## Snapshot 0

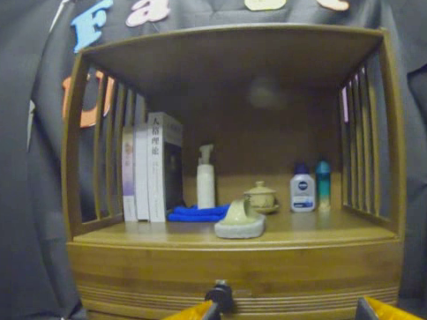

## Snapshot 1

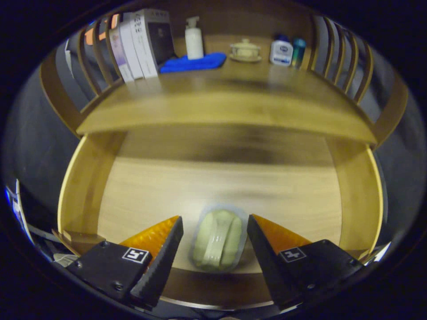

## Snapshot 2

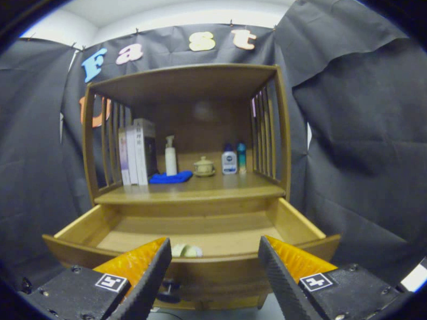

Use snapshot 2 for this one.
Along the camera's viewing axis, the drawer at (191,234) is 42.5 cm out.
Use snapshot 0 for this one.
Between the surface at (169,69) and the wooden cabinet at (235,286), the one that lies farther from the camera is the surface at (169,69).
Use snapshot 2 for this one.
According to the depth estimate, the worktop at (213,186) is 53.0 cm from the camera.
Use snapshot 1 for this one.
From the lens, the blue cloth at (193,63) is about 25.3 cm away.
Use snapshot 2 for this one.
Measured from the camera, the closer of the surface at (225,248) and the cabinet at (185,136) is the surface at (225,248).
